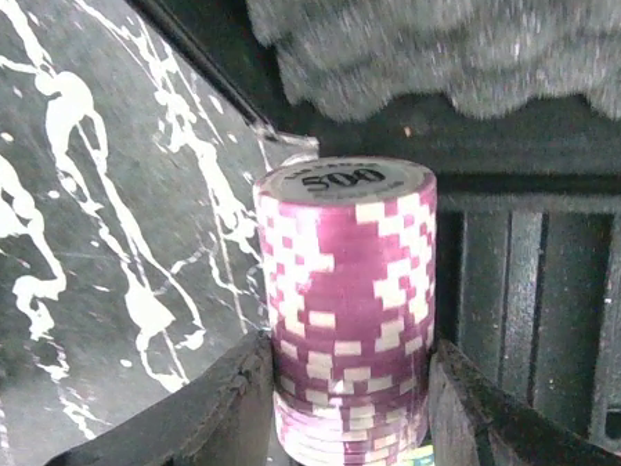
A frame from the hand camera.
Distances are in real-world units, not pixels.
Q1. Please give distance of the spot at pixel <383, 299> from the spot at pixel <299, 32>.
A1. ~55 millimetres

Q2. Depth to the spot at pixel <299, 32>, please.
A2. ~121 millimetres

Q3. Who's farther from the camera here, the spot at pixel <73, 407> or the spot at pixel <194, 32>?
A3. the spot at pixel <73, 407>

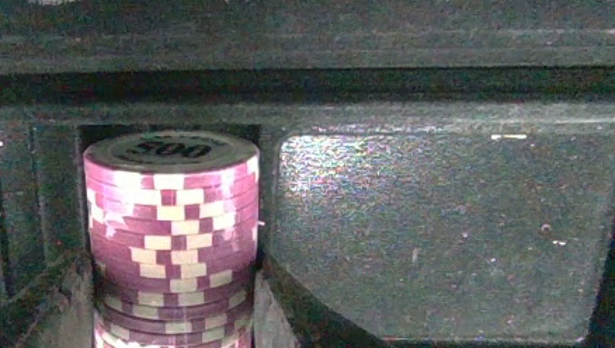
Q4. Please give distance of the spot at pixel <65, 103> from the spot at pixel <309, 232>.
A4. ~79 millimetres

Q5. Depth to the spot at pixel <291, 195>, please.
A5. ~167 millimetres

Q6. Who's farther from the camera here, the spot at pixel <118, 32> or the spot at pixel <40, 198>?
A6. the spot at pixel <40, 198>

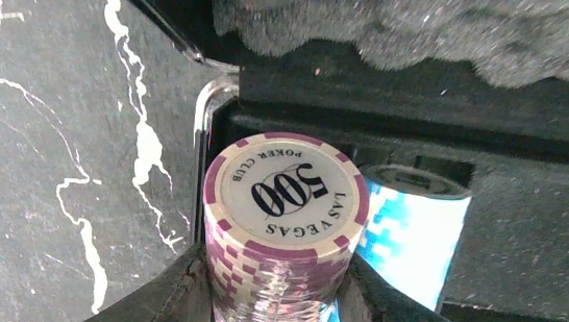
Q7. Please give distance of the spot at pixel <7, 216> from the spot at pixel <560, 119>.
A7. ~227 millimetres

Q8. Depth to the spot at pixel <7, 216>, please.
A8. ~206 millimetres

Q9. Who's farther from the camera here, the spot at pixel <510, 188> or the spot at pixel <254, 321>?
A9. the spot at pixel <510, 188>

